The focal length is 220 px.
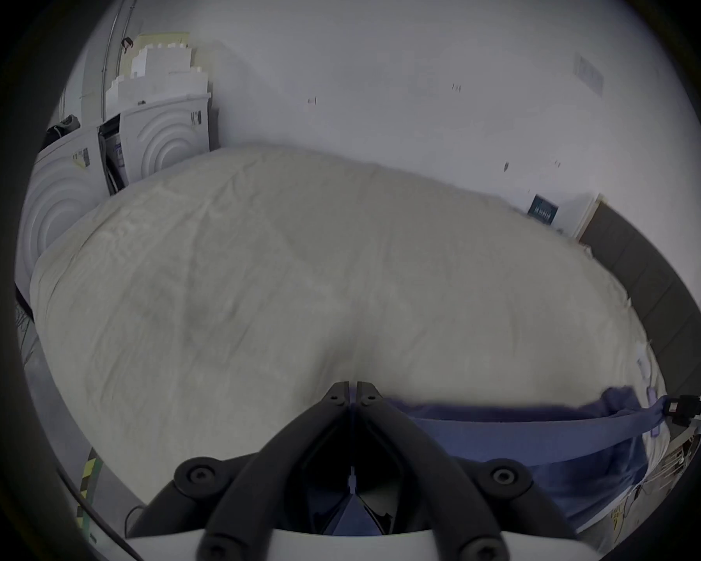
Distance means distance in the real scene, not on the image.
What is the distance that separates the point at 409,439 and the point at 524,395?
0.256 meters

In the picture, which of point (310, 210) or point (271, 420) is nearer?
point (271, 420)

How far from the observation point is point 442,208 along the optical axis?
0.565 meters

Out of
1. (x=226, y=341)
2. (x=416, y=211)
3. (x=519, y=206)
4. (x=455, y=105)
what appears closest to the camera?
(x=226, y=341)

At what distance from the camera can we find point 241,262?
29.2 cm

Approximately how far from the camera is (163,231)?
324mm

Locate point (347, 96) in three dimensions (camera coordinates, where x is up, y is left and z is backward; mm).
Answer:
(855, 16, -794)

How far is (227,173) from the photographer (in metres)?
0.570

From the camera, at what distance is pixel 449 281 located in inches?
12.81

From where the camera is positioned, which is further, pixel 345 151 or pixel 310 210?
pixel 345 151

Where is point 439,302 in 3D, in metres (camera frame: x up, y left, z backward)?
(-0.031, -0.124, -0.289)

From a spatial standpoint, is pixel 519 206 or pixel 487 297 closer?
pixel 487 297

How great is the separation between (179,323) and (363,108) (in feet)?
3.520

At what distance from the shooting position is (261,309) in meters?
0.240

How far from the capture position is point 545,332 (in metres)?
0.272

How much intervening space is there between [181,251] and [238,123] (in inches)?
45.56

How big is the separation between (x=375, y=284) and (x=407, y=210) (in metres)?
0.288

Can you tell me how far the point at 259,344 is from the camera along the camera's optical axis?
209 mm

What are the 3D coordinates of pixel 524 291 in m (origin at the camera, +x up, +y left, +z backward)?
(-0.018, -0.340, -0.343)

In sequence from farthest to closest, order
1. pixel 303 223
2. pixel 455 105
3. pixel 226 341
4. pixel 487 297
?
1. pixel 455 105
2. pixel 303 223
3. pixel 487 297
4. pixel 226 341

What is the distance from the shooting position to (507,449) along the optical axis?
136mm

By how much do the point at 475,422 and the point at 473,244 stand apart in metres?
0.377

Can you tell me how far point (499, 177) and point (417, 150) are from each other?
42.3 cm
